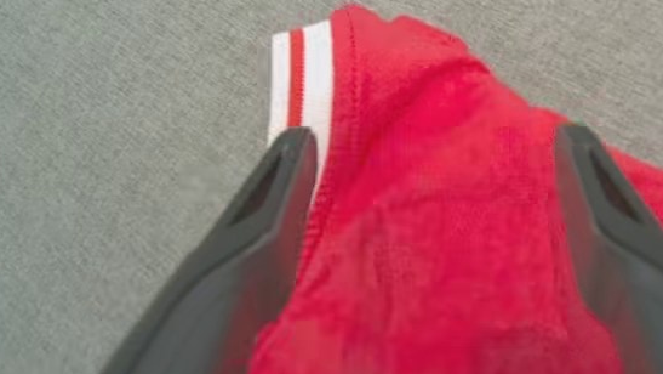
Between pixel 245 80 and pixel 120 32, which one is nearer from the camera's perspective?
pixel 245 80

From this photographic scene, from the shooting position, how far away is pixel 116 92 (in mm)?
236

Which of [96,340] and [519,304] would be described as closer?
[519,304]

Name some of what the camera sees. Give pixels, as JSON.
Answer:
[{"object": "red cloth", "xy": [438, 340]}]

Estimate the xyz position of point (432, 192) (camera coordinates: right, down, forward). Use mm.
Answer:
(25, 1, 150)

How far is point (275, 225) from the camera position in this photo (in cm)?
8.8

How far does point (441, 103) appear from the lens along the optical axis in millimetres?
153

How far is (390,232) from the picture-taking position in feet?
0.512

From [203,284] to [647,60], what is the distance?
144 millimetres

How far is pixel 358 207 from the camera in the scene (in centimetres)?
16.0

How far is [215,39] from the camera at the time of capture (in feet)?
0.729

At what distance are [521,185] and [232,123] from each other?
0.358 ft

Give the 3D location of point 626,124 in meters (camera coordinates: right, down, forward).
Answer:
(0.084, -0.017, 0.162)

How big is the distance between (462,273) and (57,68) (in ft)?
0.618

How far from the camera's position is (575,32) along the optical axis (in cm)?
17.2

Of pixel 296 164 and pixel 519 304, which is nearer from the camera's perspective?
pixel 296 164

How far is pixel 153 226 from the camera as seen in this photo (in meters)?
0.220
